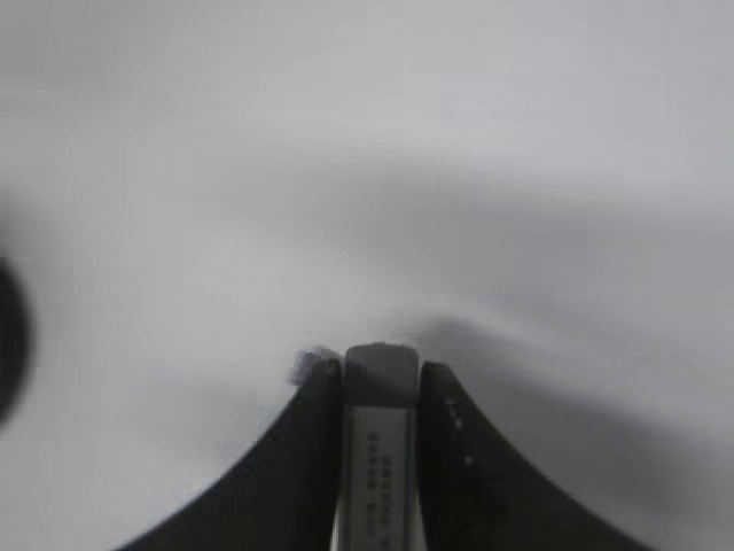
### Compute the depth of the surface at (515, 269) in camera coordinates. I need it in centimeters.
Depth: 18.3 centimeters.

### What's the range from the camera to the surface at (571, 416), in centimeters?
Its depth is about 17.0 centimeters.

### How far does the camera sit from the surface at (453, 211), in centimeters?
Close to 19.2 centimeters.

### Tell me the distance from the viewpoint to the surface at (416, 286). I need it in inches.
The surface at (416, 286) sits about 7.5 inches away.

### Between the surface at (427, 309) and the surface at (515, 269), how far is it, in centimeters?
Best guess: 3.2 centimeters.

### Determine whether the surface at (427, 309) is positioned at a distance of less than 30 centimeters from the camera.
Yep

